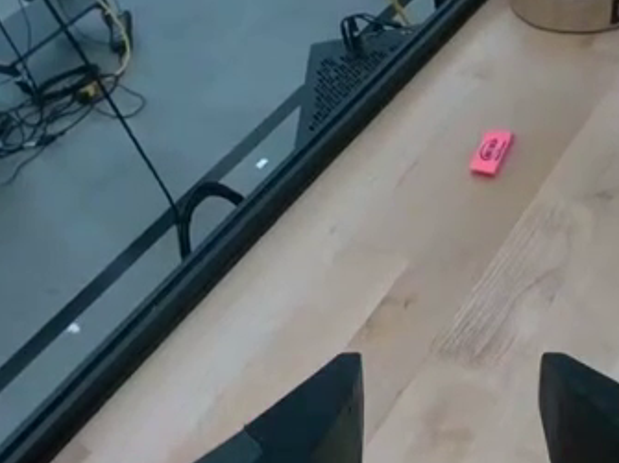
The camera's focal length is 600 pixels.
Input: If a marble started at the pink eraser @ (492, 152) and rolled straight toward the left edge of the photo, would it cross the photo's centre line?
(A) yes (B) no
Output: (A)
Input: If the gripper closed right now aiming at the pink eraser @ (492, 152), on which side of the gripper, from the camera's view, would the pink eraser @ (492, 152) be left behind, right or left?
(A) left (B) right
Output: (B)
